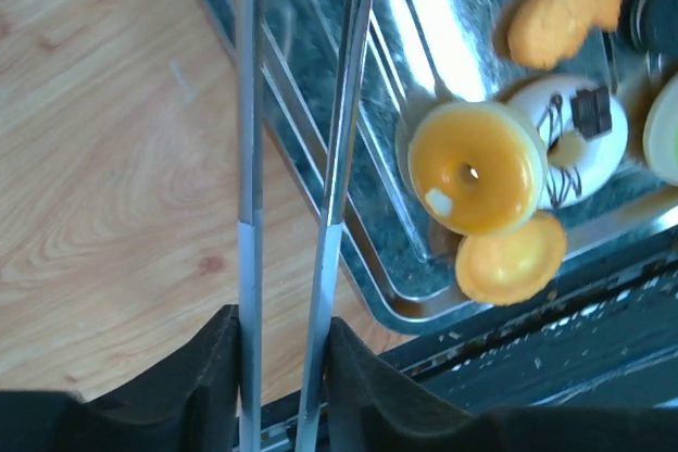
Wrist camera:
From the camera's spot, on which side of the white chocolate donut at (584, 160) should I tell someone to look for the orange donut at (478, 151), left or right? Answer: Left
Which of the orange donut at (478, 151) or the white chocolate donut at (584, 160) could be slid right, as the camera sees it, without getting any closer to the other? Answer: The white chocolate donut
